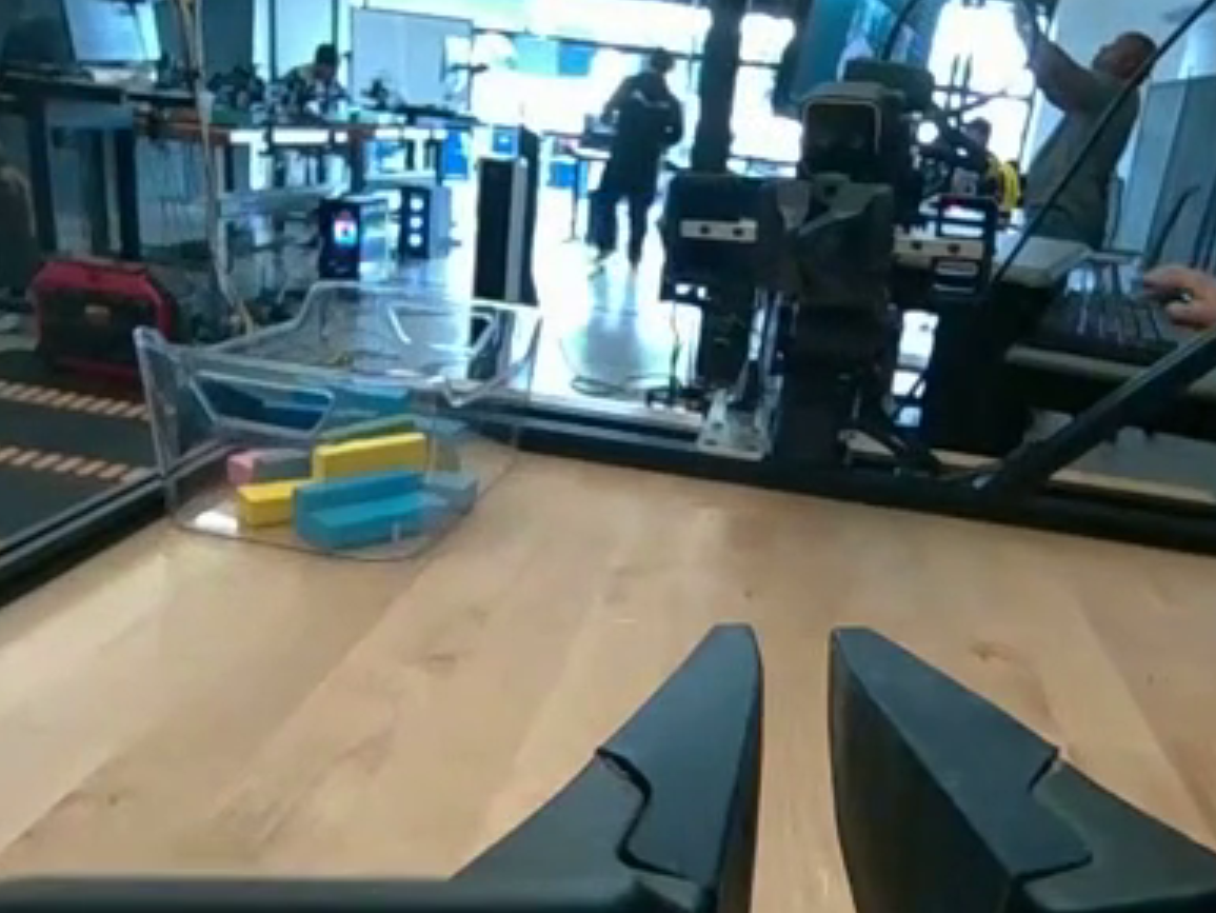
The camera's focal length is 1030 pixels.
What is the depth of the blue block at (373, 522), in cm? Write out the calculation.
Actual size ≈ 7.0 cm
Endpoints: (300, 537), (427, 512)
Size in pixels = sqrt((427 - 300)^2 + (537 - 512)^2) = 129 px
Distance = focal length * actual size / size in pixels = 1030 * 7.0 / 129 = 55.9 cm
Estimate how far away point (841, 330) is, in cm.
71.7
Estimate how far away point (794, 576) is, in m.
0.608
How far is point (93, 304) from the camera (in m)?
3.522
